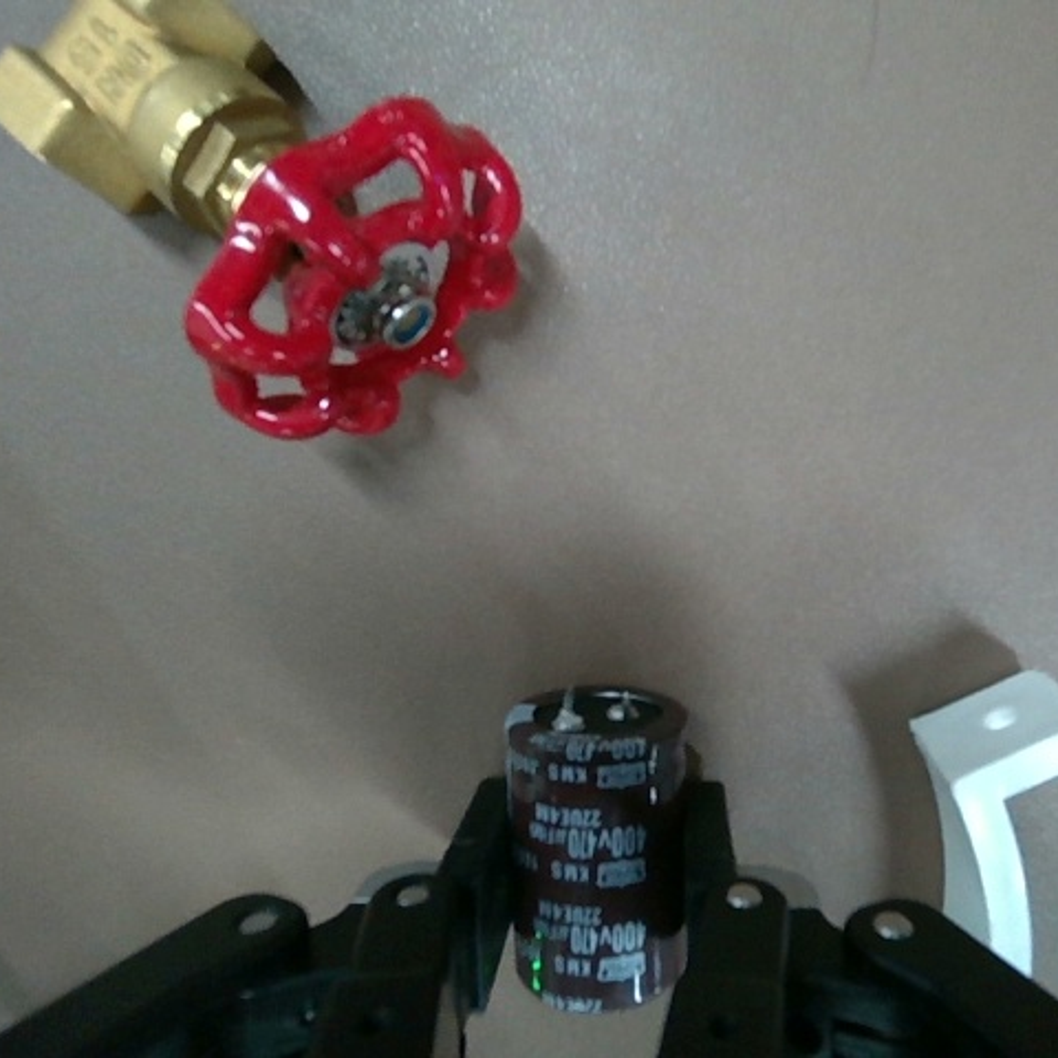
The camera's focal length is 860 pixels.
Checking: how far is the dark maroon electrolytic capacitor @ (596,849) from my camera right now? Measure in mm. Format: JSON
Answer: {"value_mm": 133}
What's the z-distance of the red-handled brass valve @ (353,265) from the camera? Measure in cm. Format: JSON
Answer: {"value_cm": 10}
